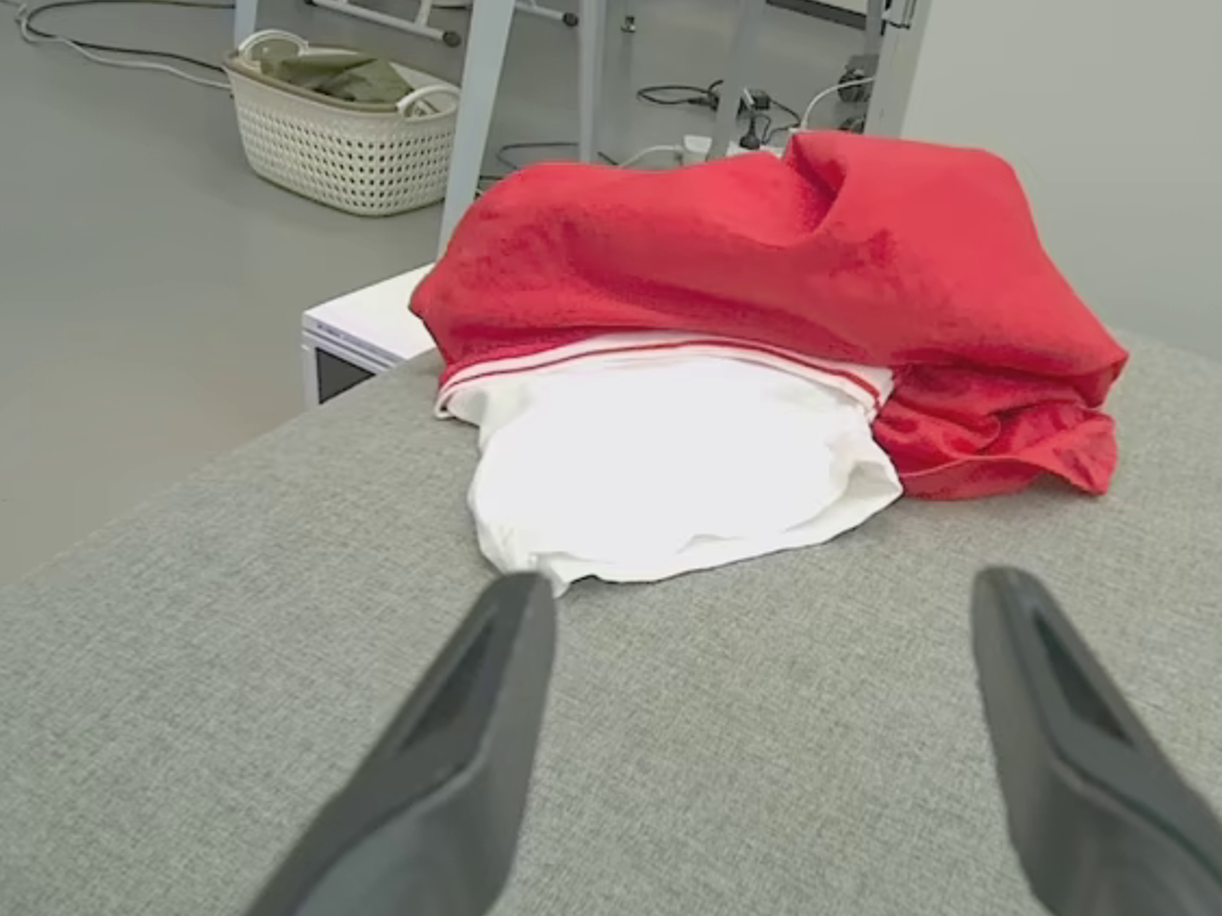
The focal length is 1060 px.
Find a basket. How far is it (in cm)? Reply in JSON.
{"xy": [352, 159], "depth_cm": 134.4}
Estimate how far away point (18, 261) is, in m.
1.196
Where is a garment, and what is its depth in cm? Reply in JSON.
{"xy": [845, 250], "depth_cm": 32.7}
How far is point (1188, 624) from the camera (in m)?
0.314
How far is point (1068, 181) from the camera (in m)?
0.744
